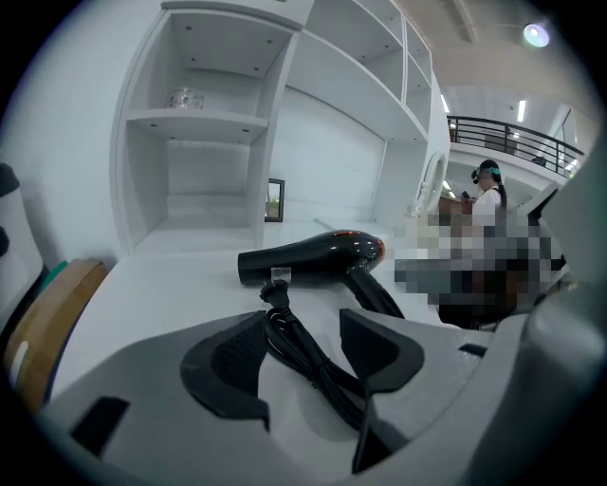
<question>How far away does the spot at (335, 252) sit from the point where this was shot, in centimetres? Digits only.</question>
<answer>19.8</answer>
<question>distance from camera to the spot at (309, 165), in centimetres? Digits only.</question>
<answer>53.4</answer>
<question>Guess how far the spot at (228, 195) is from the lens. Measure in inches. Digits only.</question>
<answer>17.1</answer>
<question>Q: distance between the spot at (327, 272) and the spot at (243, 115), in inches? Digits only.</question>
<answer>11.6</answer>
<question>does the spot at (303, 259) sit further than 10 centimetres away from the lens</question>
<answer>yes</answer>
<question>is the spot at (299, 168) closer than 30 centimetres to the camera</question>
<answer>no</answer>
